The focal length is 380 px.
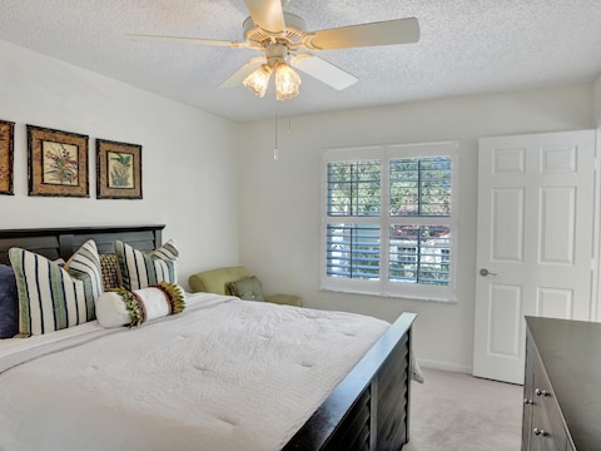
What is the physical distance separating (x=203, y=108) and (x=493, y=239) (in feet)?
9.86

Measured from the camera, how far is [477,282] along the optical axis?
3274 millimetres

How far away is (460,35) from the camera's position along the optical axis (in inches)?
86.0

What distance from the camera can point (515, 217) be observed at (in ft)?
10.2

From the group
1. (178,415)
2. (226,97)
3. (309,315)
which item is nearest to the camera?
(178,415)

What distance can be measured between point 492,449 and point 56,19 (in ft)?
11.6

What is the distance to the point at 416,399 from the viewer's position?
294 centimetres

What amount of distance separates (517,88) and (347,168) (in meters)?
1.64

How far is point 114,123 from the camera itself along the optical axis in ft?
10.2

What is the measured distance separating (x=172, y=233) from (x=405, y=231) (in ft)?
7.27

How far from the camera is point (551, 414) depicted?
1293mm

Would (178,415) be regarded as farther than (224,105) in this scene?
No

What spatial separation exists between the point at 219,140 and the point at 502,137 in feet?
9.19

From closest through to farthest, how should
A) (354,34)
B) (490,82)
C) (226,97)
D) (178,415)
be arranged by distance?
(178,415) → (354,34) → (490,82) → (226,97)

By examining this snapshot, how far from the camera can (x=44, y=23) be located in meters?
2.16

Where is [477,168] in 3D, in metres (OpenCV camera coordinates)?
(1.57, -0.50, 3.31)

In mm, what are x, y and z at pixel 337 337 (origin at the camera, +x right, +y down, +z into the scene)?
(204, 611, 2070)

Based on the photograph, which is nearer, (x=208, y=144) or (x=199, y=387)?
(x=199, y=387)

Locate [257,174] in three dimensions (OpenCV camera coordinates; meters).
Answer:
(-0.49, -0.58, 4.39)

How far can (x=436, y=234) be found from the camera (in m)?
3.52

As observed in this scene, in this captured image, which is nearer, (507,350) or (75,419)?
(75,419)

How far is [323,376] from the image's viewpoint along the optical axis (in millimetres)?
1599

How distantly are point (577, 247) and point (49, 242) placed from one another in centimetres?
381
